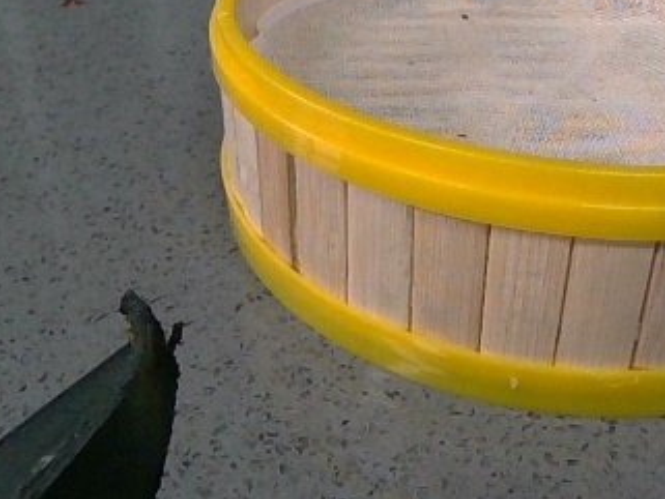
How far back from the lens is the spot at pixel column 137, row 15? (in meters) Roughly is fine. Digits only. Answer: 0.41
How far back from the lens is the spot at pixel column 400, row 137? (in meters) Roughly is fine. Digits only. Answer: 0.17
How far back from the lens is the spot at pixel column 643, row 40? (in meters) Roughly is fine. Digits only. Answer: 0.31
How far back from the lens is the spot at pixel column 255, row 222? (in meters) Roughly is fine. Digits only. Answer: 0.23
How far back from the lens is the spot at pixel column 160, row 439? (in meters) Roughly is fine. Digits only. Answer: 0.10
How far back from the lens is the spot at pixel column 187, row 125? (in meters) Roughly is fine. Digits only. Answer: 0.32
